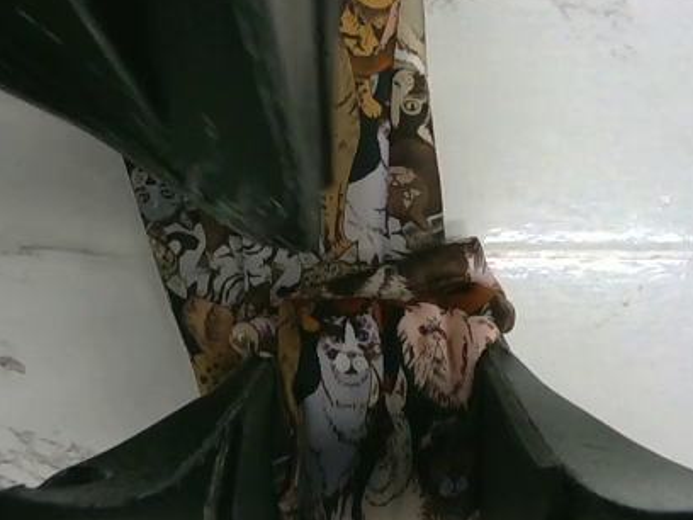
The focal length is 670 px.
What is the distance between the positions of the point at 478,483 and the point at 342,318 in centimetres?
5.5

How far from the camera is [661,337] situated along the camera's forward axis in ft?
0.53

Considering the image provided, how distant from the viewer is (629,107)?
0.14m

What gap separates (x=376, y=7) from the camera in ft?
0.44

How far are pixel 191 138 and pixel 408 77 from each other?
0.189 feet

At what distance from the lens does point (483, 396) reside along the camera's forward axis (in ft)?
0.34

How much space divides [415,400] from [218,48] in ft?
0.23

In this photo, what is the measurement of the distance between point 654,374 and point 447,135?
8.2 centimetres

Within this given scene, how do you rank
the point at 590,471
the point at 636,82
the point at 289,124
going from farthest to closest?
the point at 636,82 > the point at 289,124 > the point at 590,471

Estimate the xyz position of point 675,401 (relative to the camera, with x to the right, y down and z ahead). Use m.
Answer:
(0.085, 0.037, 0.167)

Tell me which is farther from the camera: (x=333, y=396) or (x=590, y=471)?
(x=333, y=396)

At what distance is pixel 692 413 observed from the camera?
16.8cm

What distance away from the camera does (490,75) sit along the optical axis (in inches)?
5.68

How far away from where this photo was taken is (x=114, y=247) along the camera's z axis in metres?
0.16

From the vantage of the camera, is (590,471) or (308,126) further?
(308,126)

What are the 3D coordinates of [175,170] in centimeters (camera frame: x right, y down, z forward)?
(-2.7, -1.4, 10.8)

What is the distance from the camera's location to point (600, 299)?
0.523 ft

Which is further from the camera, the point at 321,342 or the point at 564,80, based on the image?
the point at 564,80

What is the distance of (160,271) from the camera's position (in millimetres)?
157

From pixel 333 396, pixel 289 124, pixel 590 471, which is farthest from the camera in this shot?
pixel 333 396

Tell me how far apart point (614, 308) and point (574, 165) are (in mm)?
37

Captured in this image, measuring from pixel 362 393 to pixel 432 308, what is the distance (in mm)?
20

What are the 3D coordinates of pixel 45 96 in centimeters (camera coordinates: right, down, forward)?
(-4.3, -2.3, 9.8)
